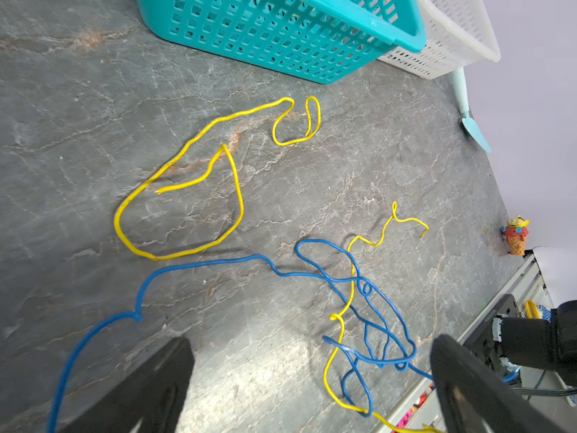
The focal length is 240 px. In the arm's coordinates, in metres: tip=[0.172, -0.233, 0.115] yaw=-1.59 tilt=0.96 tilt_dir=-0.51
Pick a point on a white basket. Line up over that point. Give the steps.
White basket: at (462, 41)
Going straight down, the gripper lands at: (223, 332)
Error right in the image ≈ 0.242 m
Error up in the image ≈ 0.318 m
Image right, in the arm's axes = (cos(yaw), sin(yaw)) = (cos(-1.59), sin(-1.59)) = (-0.019, -1.000)
Image up, in the arm's axes = (-sin(yaw), cos(yaw)) = (1.000, -0.019)
Move = error right × image right + error up × image up = 0.242 × (-0.019, -1.000) + 0.318 × (1.000, -0.019) = (0.313, -0.248) m
Goal = tip + move = (0.172, -0.233) + (0.313, -0.248) = (0.485, -0.481) m
Length of the move = √(0.313² + (-0.248)²) = 0.399 m
Lined up before moving (within 0.02 m)? 0.399 ≥ 0.02, so no
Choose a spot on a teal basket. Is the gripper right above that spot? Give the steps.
Teal basket: at (313, 39)
Going straight down, the gripper lands at: (223, 332)
Error right in the image ≈ 0.033 m
Error up in the image ≈ 0.216 m
Image right, in the arm's axes = (cos(yaw), sin(yaw)) = (cos(-1.59), sin(-1.59)) = (-0.019, -1.000)
Image up, in the arm's axes = (-sin(yaw), cos(yaw)) = (1.000, -0.019)
Move = error right × image right + error up × image up = 0.033 × (-0.019, -1.000) + 0.216 × (1.000, -0.019) = (0.215, -0.037) m
Goal = tip + move = (0.172, -0.233) + (0.215, -0.037) = (0.387, -0.270) m
Length of the move = √(0.215² + (-0.037)²) = 0.218 m
Lined up (within 0.02 m)? 0.218 ≥ 0.02, so no
